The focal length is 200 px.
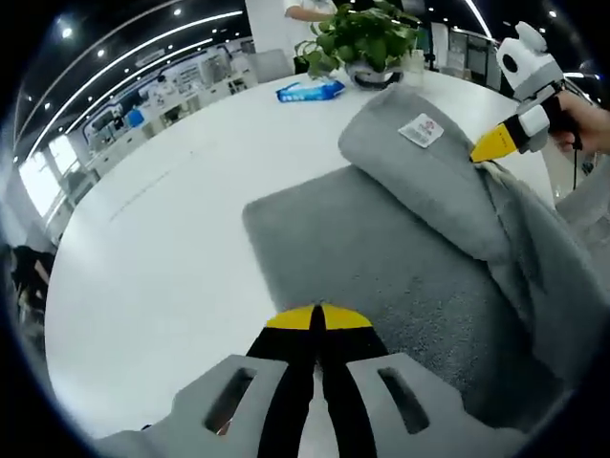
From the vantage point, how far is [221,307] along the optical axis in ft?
0.453

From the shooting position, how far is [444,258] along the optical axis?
0.122 meters

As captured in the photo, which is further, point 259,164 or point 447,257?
point 259,164

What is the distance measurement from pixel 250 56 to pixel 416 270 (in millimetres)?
2371

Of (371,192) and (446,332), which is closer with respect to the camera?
(446,332)

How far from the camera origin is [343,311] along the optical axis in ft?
0.329

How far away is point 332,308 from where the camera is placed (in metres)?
0.104

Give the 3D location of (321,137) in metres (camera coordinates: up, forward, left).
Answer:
(0.139, 0.285, -0.025)

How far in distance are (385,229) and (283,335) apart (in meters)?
0.109

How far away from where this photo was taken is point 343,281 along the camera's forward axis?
0.427 feet

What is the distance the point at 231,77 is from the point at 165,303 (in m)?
3.008

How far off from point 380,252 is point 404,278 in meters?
0.026

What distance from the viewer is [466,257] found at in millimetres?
118

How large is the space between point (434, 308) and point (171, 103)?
3282 mm

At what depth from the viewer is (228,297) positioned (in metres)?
0.143

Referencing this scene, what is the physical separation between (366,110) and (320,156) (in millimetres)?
94

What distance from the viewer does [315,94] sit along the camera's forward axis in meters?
0.424

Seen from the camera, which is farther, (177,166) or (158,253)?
(177,166)

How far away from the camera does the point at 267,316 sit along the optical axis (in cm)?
13.0

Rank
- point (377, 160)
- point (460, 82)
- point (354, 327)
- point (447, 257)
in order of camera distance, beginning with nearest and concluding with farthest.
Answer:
point (354, 327) < point (447, 257) < point (377, 160) < point (460, 82)

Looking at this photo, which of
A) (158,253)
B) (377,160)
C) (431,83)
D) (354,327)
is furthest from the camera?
(431,83)

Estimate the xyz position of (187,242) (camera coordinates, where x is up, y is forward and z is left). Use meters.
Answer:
(-0.015, 0.189, 0.124)

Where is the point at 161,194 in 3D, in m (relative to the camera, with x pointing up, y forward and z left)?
(0.055, 0.271, 0.239)
